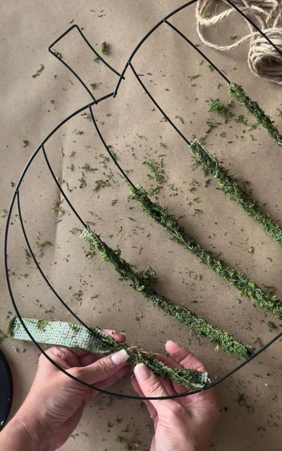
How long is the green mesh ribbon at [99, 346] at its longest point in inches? Probably 9.4 inches.
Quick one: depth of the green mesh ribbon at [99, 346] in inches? Estimated at 29.3 inches.
